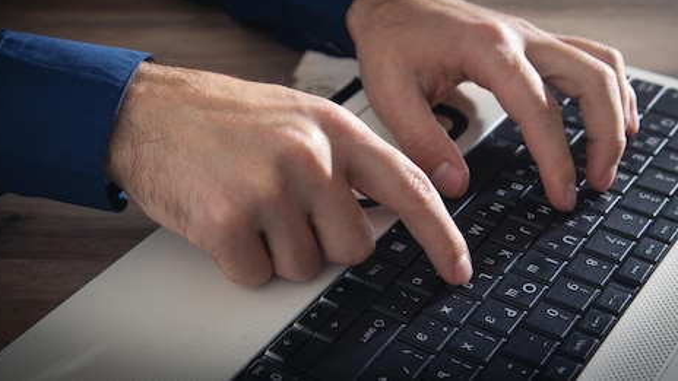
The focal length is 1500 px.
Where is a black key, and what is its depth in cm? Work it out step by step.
Location: (572, 294)
Opposite edges: (548, 291), (595, 297)
Span in pixels = sqrt((595 - 548)^2 + (297 - 291)^2) = 47 px
Actual span: about 2.1 cm
Depth = focal length * actual span / span in pixels = 1500 * 2.1 / 47 = 67.0 cm
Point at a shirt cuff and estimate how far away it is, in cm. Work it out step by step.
Location: (50, 117)
Opposite edges: (43, 196), (59, 40)
Span in pixels = sqrt((59 - 43)^2 + (196 - 40)^2) = 157 px
Actual span: about 7.6 cm
Depth = focal length * actual span / span in pixels = 1500 * 7.6 / 157 = 72.6 cm
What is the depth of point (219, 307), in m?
0.672
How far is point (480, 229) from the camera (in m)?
0.713
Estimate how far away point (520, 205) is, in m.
0.731
